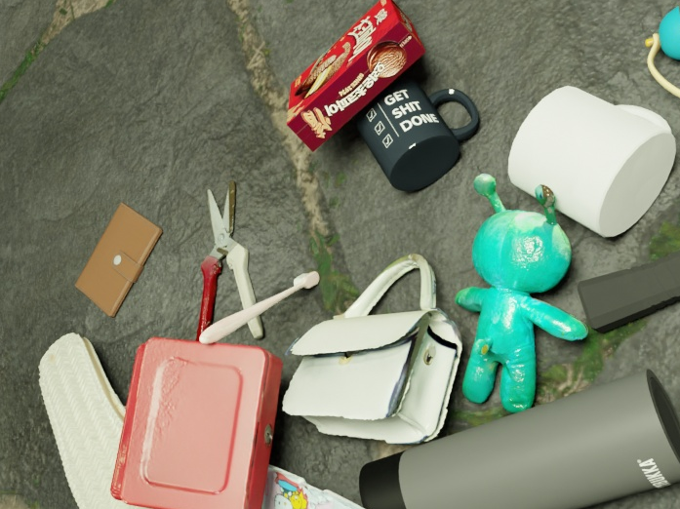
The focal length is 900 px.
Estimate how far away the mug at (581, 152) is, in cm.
72.0
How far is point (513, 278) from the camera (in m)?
0.70
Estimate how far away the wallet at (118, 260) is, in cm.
107.5
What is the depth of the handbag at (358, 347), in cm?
79.0
